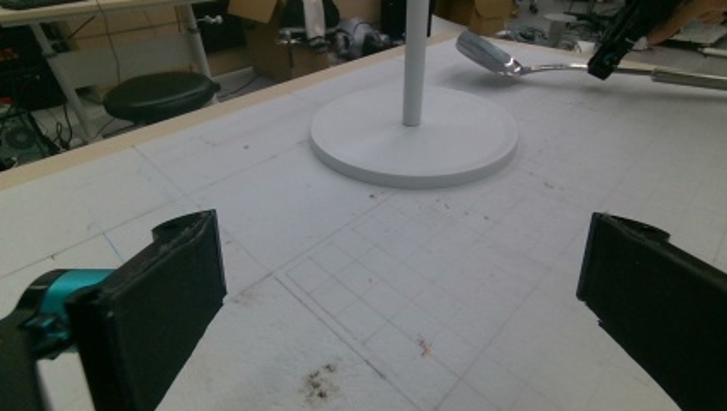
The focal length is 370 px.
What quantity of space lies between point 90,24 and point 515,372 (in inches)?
84.35

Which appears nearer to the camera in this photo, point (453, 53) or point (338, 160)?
point (338, 160)

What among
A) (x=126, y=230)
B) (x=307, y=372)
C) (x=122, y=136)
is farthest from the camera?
(x=122, y=136)

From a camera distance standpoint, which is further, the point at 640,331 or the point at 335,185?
the point at 335,185

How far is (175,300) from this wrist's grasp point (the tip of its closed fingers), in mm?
64

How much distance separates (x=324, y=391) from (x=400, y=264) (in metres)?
0.093

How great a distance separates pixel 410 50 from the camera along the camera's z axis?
33.7cm

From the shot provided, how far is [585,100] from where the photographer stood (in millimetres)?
454

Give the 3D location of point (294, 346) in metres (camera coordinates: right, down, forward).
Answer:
(-0.037, 0.075, 0.198)

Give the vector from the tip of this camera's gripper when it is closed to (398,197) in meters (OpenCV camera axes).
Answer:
(0.019, -0.014, 0.188)

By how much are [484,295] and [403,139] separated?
183mm

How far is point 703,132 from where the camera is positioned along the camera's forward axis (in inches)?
14.94

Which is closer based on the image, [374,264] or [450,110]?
[374,264]

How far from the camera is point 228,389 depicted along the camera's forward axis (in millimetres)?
180

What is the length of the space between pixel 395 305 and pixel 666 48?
12.548 ft

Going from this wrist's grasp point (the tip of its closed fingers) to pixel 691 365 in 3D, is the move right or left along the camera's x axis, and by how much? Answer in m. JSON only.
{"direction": "right", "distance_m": 0.047}

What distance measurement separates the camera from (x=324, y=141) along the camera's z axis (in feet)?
1.170

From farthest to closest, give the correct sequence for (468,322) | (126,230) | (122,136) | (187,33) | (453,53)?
(187,33), (453,53), (122,136), (126,230), (468,322)

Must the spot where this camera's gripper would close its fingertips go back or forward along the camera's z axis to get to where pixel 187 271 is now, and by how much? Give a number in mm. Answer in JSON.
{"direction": "back", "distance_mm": 41}

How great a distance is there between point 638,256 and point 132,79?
1449 millimetres

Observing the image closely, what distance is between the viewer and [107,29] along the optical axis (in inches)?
66.61

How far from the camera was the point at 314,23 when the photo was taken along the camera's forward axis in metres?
2.080

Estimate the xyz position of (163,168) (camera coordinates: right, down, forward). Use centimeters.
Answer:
(-18.9, -3.5, 34.9)

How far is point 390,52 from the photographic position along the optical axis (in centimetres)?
68.6

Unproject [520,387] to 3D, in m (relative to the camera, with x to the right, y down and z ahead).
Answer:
(0.075, 0.087, 0.177)

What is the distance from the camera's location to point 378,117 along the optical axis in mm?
398
